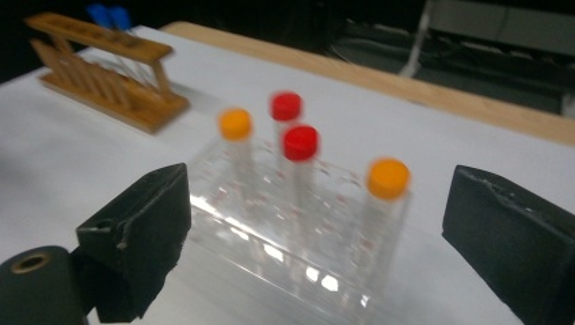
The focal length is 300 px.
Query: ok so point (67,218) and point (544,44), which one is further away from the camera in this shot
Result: point (544,44)
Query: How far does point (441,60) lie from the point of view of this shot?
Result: 1.744 metres
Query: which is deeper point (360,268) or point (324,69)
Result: point (324,69)
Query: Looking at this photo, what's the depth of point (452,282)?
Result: 0.228 metres
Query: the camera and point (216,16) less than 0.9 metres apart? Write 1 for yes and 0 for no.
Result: 0
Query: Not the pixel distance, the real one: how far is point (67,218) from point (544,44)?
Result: 1.789 metres
